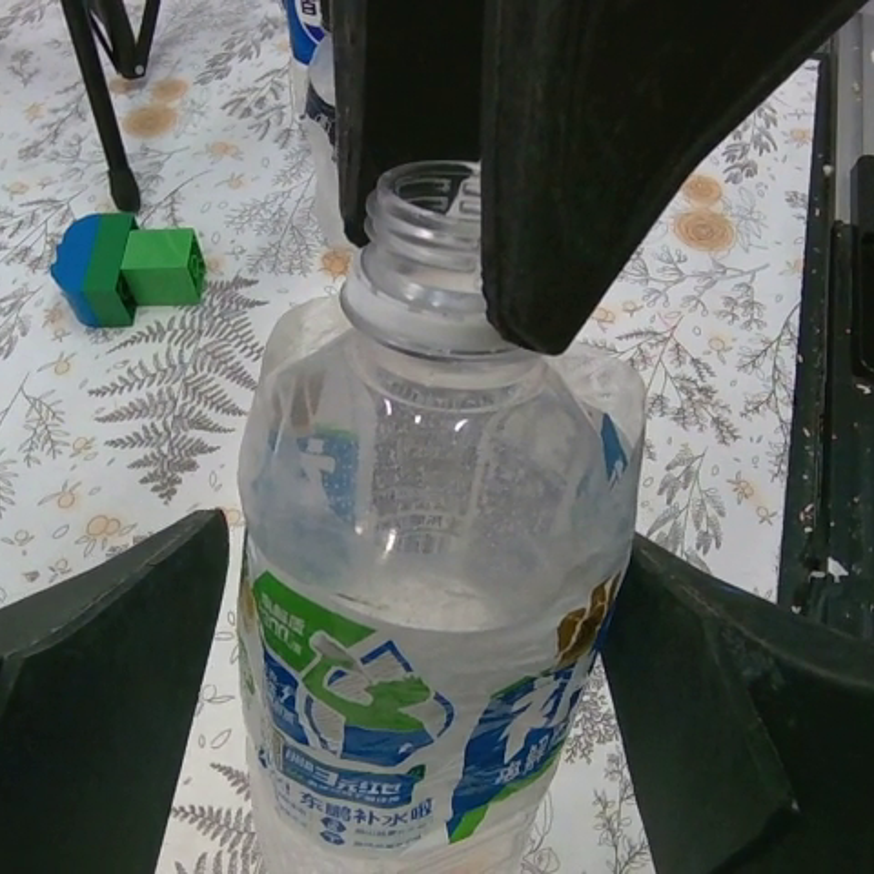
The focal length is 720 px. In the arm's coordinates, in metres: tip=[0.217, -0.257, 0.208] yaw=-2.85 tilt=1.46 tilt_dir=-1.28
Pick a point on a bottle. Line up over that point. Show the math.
Bottle: pixel (439, 477)
Where the gripper would land: (405, 529)
Gap right in the picture ≈ 0.004 m
Gap up in the picture ≈ -0.020 m (as if seen from straight overhead; perspective puts the point's pixel above the landing spot)
Picture right, in the arm's axes = (cos(yaw), sin(yaw)) = (cos(-2.85), sin(-2.85)) = (-0.958, -0.287)
Picture up, in the arm's axes = (-sin(yaw), cos(yaw)) = (0.287, -0.958)
Move = gap right × picture right + gap up × picture up = 0.004 × (-0.958, -0.287) + (-0.020) × (0.287, -0.958) = (-0.010, 0.018) m
New position = tip + move = (0.217, -0.257) + (-0.010, 0.018) = (0.207, -0.239) m
Distance to move = √((-0.010)² + 0.018²) = 0.021 m
Already lined up (within 0.02 m)? 0.021 ≥ 0.02, so no
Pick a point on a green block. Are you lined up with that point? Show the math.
Green block: pixel (164, 268)
Where the gripper would land: (405, 529)
Gap right in the picture ≈ -0.142 m
Gap up in the picture ≈ 0.241 m
Picture right, in the arm's axes = (cos(yaw), sin(yaw)) = (cos(-2.85), sin(-2.85)) = (-0.958, -0.287)
Picture up, in the arm's axes = (-sin(yaw), cos(yaw)) = (0.287, -0.958)
Move = gap right × picture right + gap up × picture up = -0.142 × (-0.958, -0.287) + 0.241 × (0.287, -0.958) = (0.205, -0.190) m
New position = tip + move = (0.217, -0.257) + (0.205, -0.190) = (0.422, -0.447) m
Distance to move = √(0.205² + (-0.190)²) = 0.280 m
Lined up (within 0.02 m)? 0.280 ≥ 0.02, so no
